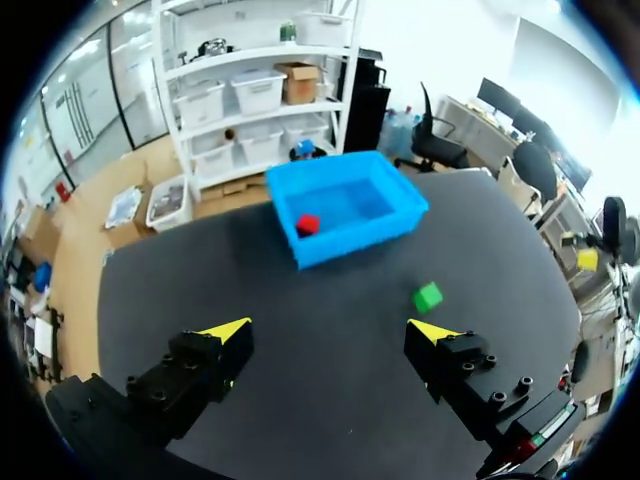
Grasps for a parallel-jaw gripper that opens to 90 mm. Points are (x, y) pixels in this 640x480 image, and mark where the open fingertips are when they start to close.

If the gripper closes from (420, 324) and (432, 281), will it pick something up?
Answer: Yes

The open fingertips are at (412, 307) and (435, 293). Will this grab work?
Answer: Yes

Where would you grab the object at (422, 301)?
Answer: [[423, 316], [424, 284]]

